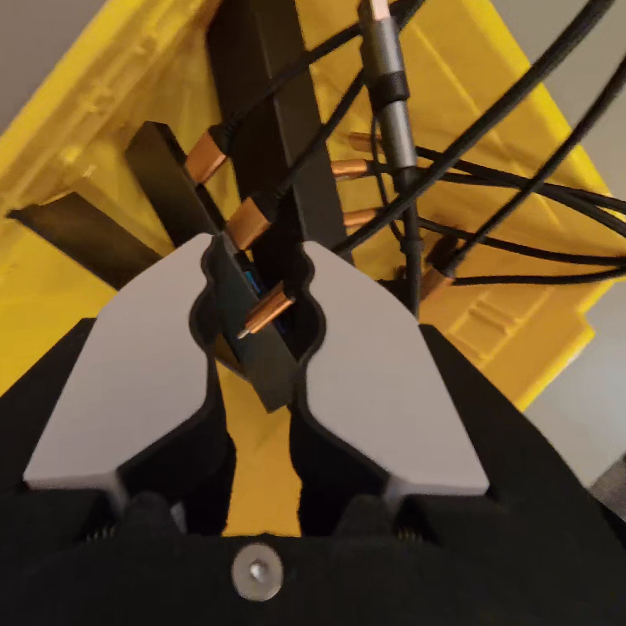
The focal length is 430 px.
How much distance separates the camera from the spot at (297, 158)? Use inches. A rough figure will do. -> 6 in
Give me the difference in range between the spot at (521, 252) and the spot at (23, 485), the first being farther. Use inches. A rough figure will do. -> 6 in
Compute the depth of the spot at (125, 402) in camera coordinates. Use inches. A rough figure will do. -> 3 in
